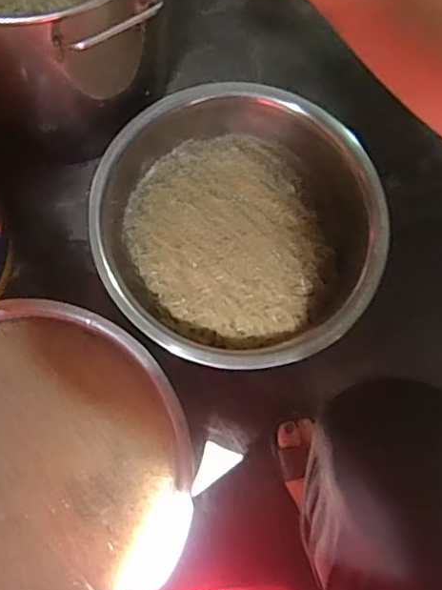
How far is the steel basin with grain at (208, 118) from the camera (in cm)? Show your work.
Endpoints: (87, 227), (390, 227)
Real span ~ 39.9 cm
Apparent span = 390 - 87 = 303 px
Focal length ~ 560 px
Distance from the camera = focal length * real span / apparent span = 560 * 39.9 / 303 = 73.7 cm
